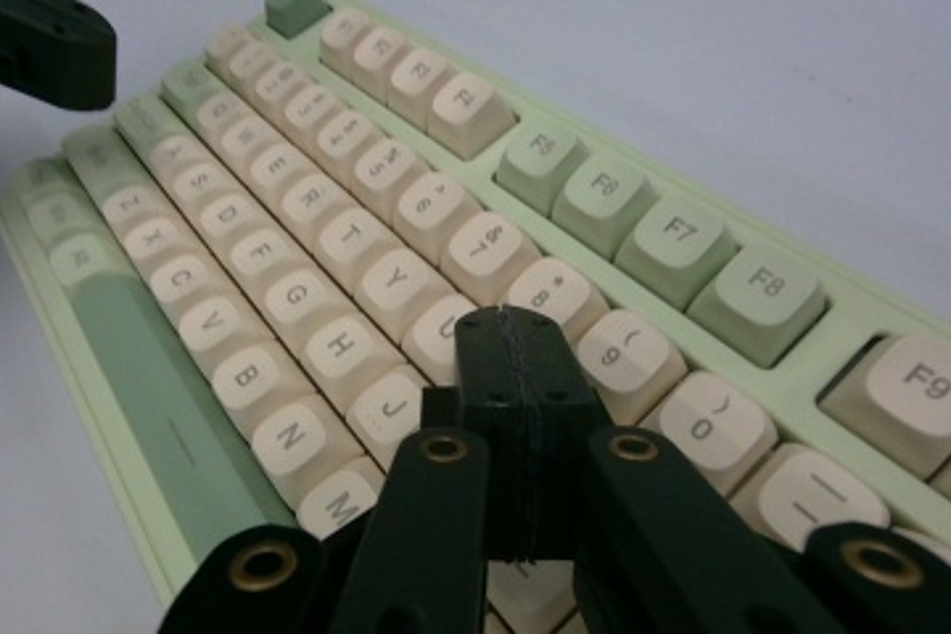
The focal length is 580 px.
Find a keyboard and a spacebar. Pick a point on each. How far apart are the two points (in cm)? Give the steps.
Keyboard: pixel (336, 191), depth ≈ 14.7 cm
Spacebar: pixel (223, 500), depth ≈ 11.0 cm
Offset in the image plane ≈ 6.9 cm
Depth offset = 14.7 - 11.0 = 3.7 cm
Total distance = √(offset in the image plane² + depth offset²) = √(6.9² + 3.7²) = 7.8 cm
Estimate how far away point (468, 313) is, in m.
0.11
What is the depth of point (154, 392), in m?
0.13
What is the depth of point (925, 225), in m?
0.15
